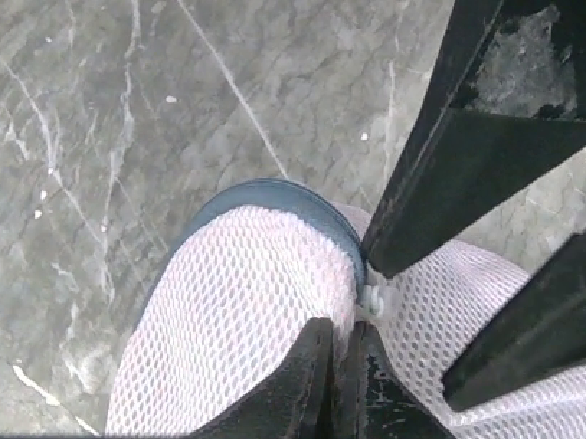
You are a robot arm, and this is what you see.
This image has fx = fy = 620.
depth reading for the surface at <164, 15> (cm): 36.7
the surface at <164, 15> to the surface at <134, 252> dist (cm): 13.5
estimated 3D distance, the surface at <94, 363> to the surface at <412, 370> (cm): 21.1
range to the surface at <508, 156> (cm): 14.0
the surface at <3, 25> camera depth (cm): 37.1
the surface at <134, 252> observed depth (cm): 34.3
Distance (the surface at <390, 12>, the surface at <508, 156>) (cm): 24.4
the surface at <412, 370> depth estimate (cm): 17.5
